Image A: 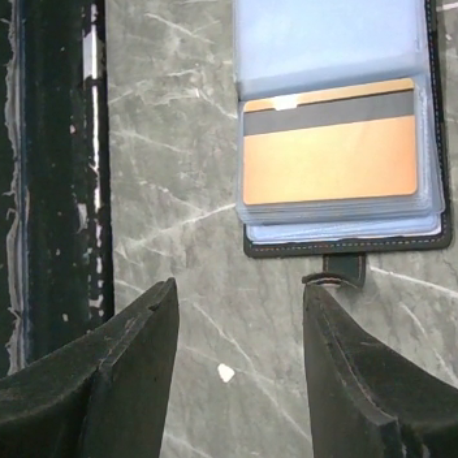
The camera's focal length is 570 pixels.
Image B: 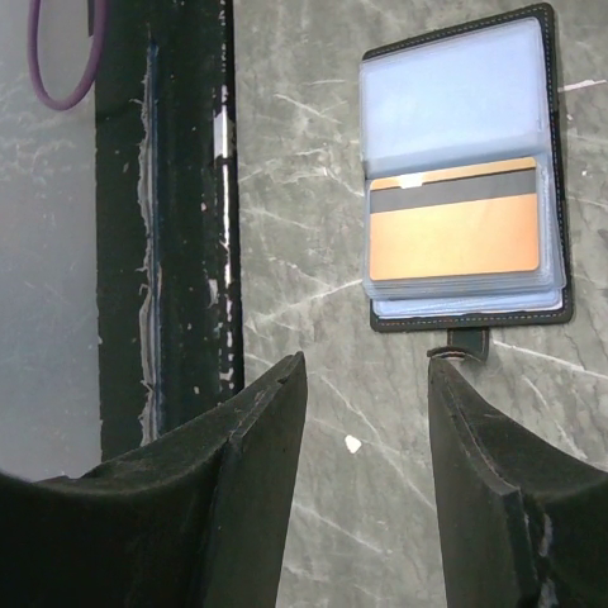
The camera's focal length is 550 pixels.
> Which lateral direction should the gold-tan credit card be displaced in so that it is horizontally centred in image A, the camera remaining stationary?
left
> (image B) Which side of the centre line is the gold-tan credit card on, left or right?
right
